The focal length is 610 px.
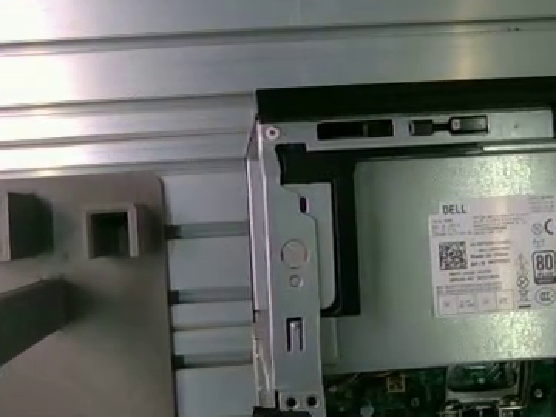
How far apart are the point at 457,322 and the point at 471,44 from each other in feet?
0.750

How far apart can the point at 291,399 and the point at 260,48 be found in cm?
24.1

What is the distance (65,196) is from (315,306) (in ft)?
0.715

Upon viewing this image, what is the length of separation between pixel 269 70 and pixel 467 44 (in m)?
0.127

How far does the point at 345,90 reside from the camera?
21.3 centimetres

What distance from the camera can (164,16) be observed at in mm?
378

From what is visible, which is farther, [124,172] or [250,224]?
[124,172]

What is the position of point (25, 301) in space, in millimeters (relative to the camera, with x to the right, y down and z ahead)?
(-127, 47, 301)

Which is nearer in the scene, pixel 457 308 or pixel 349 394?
pixel 457 308

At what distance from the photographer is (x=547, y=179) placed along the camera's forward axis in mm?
228

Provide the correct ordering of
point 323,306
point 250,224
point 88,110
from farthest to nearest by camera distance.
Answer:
point 88,110, point 250,224, point 323,306

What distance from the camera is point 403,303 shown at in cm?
22.4

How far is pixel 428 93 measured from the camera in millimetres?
214

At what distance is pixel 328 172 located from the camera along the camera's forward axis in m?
0.212

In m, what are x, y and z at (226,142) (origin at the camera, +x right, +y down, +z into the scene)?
(-0.032, -0.041, 0.380)

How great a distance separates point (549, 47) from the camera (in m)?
0.395

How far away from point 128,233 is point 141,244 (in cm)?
2.1

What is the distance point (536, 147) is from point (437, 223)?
4.5cm

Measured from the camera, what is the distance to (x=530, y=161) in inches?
8.96

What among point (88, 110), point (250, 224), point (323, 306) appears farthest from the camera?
point (88, 110)

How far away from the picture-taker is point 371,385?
0.363 metres

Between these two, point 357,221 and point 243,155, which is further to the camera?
point 243,155

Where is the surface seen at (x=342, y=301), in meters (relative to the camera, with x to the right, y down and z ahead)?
(0.022, 0.032, 0.211)
